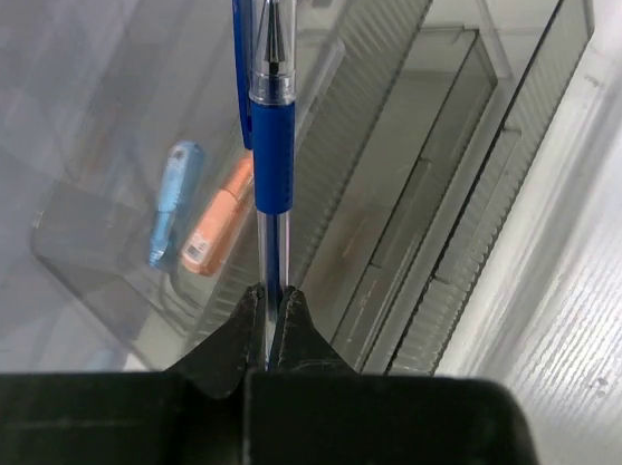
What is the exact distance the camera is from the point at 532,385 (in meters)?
0.240

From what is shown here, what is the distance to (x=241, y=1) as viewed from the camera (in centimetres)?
9.5

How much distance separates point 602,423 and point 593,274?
0.076 m

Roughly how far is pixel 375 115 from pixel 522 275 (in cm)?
13.1

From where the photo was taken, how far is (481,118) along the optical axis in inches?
12.27

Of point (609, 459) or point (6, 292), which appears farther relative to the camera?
point (6, 292)

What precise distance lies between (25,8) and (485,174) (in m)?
0.324

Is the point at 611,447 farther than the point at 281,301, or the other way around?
the point at 611,447

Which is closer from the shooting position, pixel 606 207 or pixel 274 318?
pixel 274 318

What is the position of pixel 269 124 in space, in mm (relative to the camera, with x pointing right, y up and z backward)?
(-10, 26, -107)

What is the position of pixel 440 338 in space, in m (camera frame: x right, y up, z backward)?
(0.061, -0.050, -0.206)

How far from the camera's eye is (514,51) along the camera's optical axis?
1.028ft

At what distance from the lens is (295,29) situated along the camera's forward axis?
0.098 meters

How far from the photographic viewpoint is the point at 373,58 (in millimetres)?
208

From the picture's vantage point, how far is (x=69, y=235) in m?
0.388

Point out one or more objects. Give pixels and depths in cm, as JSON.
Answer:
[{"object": "blue marker", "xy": [171, 202], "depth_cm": 27.9}, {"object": "orange marker", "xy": [220, 219], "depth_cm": 24.2}, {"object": "blue pen", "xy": [274, 146], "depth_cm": 11.0}]

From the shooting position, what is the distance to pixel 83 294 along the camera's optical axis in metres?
0.409

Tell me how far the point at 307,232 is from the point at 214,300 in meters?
0.054
